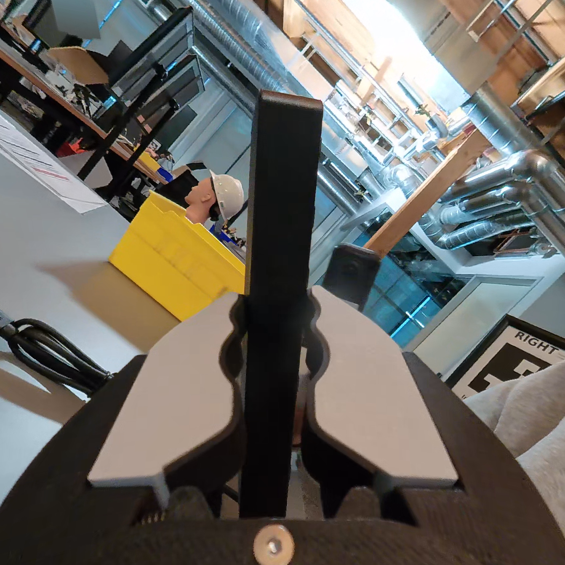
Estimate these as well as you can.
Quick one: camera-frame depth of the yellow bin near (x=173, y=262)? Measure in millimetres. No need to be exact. 424 millimetres.
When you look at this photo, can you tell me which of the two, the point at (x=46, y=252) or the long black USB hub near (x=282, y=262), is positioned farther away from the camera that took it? The point at (x=46, y=252).
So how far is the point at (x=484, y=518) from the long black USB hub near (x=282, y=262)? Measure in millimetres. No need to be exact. 85 millimetres.
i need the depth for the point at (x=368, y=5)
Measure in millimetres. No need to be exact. 2550 millimetres.
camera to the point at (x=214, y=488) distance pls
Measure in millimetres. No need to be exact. 70 millimetres.
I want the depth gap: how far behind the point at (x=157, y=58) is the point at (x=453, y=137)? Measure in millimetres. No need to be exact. 2170 millimetres.
